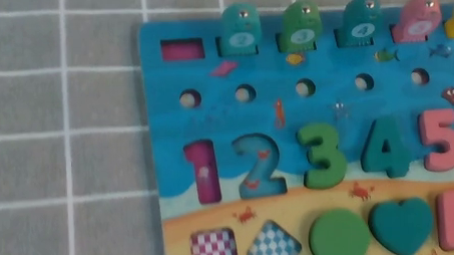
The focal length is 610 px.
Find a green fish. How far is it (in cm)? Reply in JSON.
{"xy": [297, 25], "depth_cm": 36.4}
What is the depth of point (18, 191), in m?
0.33
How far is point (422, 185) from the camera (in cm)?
37.1
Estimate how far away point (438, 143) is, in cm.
38.0
